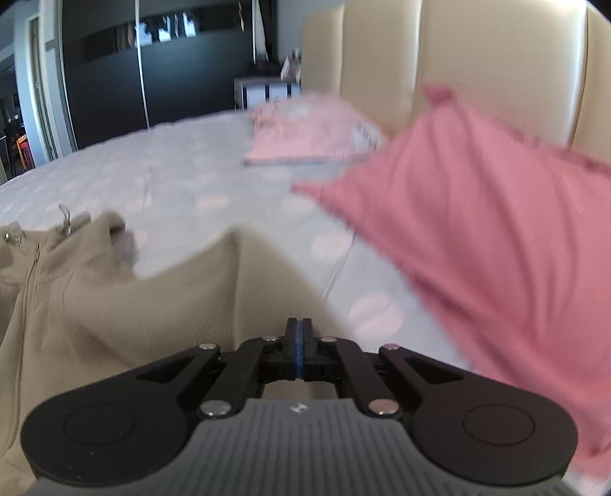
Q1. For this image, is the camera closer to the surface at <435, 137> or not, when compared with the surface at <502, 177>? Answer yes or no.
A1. No

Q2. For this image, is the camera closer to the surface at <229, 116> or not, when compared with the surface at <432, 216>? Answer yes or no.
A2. No

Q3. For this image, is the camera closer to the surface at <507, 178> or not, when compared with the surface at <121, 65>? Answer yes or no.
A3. Yes

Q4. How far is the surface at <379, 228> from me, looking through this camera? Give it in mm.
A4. Roughly 441 millimeters from the viewpoint.

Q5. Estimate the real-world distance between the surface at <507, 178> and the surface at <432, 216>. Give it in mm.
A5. I get 125 millimeters.

